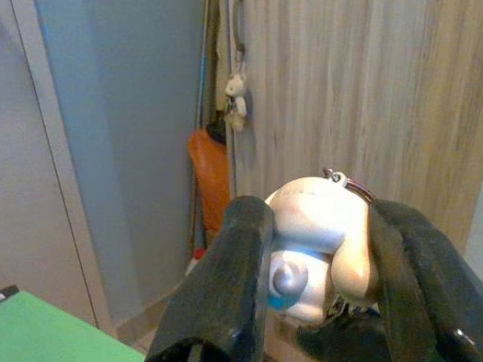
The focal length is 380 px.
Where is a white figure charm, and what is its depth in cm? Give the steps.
Location: (236, 112)
Edges: (235, 73), (235, 130)
Apparent size = 130 - 73 = 57 px
Real size ≈ 11.8 cm
Depth = focal length · real size / apparent size = 380 · 11.8 / 57 = 78.7 cm
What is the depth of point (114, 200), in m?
1.011
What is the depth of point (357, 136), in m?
0.681
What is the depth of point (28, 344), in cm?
49.6
